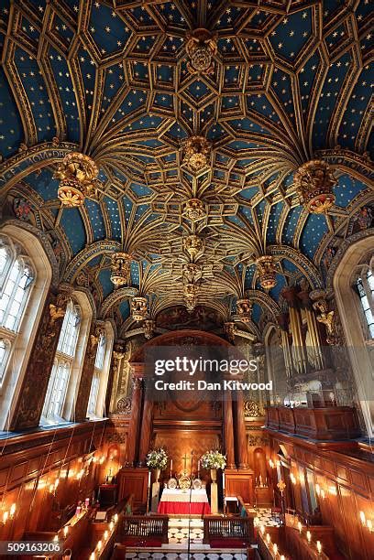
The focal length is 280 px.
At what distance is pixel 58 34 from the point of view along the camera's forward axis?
6.97m

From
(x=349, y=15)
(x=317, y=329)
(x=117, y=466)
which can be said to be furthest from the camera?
(x=117, y=466)

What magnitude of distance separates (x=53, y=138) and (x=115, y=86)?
239cm

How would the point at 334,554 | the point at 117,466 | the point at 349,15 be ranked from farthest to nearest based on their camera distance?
the point at 117,466, the point at 334,554, the point at 349,15

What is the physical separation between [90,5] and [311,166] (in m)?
6.73

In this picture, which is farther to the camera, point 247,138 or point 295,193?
point 295,193

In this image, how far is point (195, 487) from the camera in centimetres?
1560

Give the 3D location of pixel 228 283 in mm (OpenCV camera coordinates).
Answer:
(2590, 199, 17641)

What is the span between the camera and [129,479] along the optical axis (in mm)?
15570

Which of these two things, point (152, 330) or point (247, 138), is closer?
point (247, 138)

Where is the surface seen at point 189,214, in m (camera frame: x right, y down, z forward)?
(0.09, -2.66, 11.53)

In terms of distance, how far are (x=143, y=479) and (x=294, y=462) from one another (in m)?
8.25

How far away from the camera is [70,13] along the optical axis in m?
6.73

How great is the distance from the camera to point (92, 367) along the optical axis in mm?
15875

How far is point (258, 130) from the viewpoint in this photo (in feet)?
30.7

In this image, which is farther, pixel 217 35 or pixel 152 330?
pixel 152 330

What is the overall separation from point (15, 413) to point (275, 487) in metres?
14.3

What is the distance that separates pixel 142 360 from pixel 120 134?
1400cm

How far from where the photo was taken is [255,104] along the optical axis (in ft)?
28.6

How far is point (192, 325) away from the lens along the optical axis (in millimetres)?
22250

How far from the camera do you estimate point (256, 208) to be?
492 inches

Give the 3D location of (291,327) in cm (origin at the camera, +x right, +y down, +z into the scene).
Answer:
(521, 236, 1422)

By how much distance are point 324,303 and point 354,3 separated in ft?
29.1
